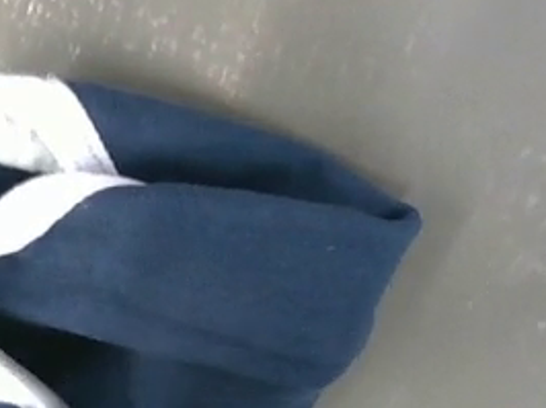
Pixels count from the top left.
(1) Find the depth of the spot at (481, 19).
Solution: ~13.6cm.
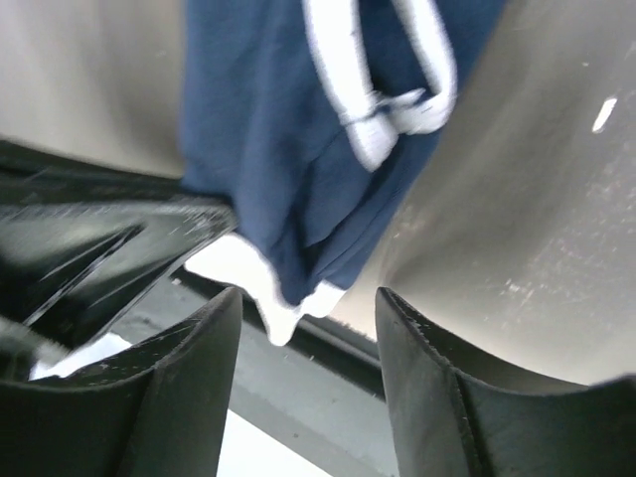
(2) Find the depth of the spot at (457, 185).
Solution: ~11.4cm.
